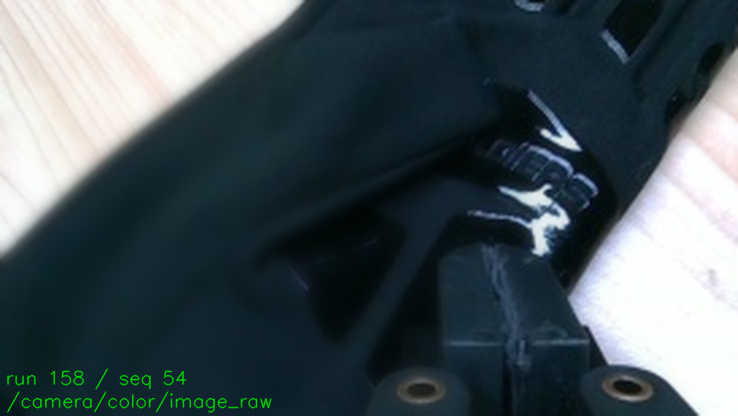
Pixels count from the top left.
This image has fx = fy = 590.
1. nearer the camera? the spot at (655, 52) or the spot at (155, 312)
The spot at (155, 312) is the nearer one.
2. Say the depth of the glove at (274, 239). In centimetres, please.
Somewhere near 11.6 cm.
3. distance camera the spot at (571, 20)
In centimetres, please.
14.6 cm, roughly.
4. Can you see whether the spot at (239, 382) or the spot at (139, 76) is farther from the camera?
The spot at (139, 76) is deeper.
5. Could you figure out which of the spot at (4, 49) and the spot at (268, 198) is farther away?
The spot at (4, 49) is the more distant one.
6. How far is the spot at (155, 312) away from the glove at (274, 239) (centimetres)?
I'd say 2.5 cm.
